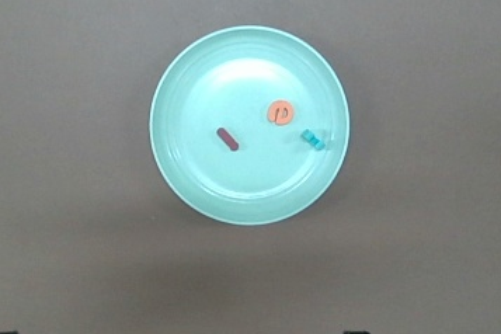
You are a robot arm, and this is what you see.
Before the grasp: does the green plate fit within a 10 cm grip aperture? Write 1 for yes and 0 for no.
0

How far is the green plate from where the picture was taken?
Looks like 55.1 cm.

